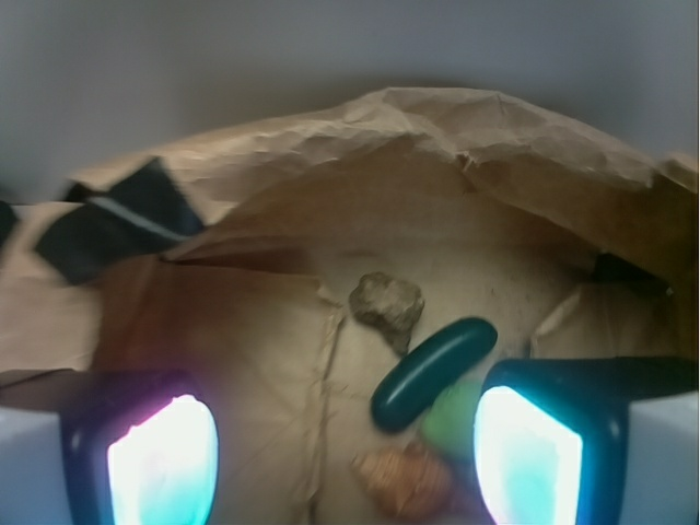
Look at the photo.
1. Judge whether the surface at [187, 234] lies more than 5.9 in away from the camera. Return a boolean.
False
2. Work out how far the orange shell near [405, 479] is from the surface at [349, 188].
5.2 in.
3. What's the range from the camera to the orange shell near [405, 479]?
5.9 in.
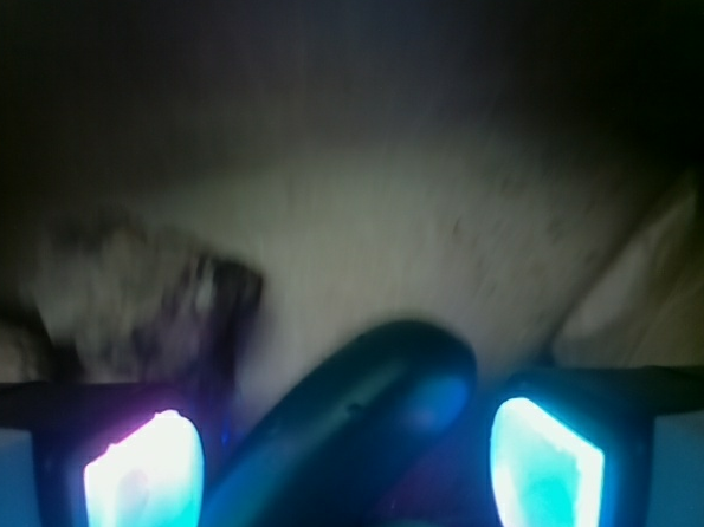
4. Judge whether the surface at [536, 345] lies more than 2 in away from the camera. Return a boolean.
True
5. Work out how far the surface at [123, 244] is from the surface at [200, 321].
0.7 in.
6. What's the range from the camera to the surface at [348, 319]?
3.2 in.
